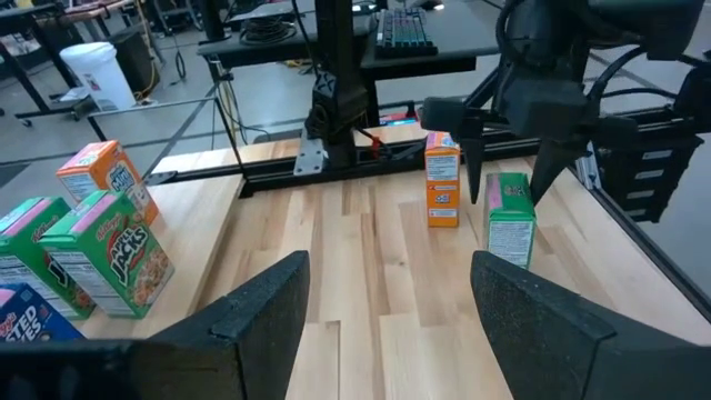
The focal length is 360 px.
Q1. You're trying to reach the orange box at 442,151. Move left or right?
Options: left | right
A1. right

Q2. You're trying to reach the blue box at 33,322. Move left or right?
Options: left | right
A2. left

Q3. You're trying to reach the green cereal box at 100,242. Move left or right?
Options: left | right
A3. left

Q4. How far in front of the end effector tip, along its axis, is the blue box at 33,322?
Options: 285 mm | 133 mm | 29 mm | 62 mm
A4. 133 mm

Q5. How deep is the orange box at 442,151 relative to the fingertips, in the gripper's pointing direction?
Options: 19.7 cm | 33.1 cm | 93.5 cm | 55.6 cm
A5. 33.1 cm

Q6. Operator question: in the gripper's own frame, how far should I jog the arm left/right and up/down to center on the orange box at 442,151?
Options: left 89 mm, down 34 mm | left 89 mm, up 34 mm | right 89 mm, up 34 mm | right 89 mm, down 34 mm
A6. right 89 mm, down 34 mm

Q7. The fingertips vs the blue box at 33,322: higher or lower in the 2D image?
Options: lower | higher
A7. higher

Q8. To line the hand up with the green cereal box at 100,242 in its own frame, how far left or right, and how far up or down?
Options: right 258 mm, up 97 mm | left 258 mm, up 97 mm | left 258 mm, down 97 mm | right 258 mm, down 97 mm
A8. left 258 mm, down 97 mm

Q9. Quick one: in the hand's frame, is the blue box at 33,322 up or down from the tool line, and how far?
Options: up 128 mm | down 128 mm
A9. down 128 mm

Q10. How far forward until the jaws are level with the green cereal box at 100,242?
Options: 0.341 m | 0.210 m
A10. 0.210 m

